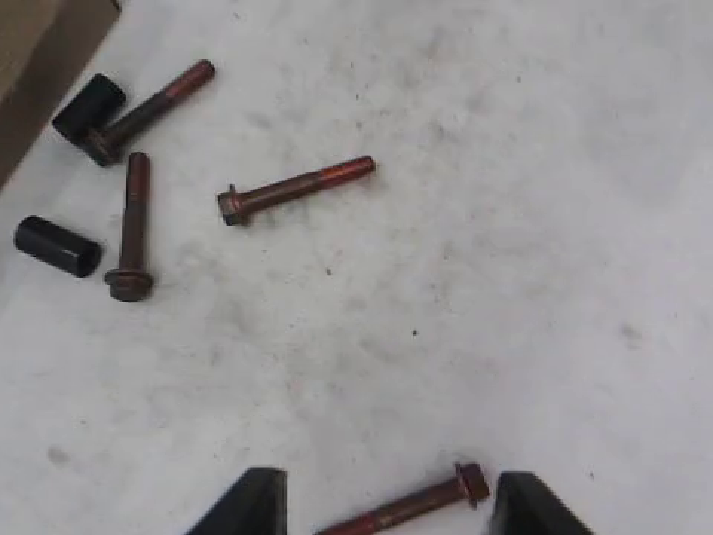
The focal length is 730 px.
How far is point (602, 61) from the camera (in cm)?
35.6
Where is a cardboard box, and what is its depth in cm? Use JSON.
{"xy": [25, 63], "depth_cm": 33.9}
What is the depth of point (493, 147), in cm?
34.8
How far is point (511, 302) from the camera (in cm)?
32.5
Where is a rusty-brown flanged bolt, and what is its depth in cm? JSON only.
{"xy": [467, 486], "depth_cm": 29.1}
